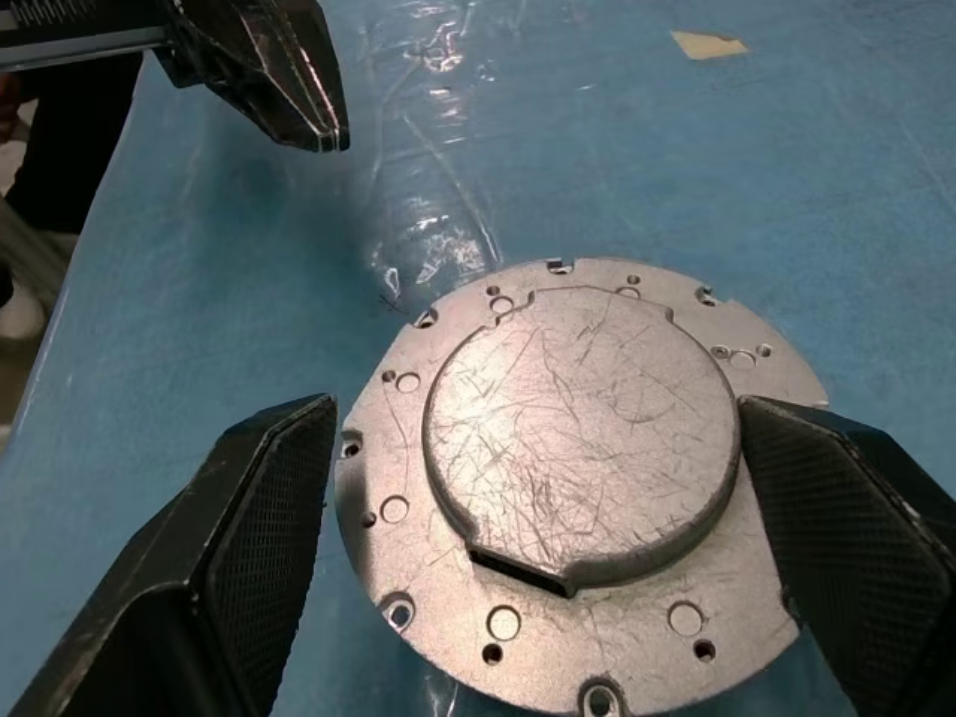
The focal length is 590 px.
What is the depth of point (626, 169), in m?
0.221
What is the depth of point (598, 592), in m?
0.085
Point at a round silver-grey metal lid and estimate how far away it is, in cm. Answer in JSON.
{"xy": [548, 519], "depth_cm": 8.7}
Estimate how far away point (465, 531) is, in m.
0.089
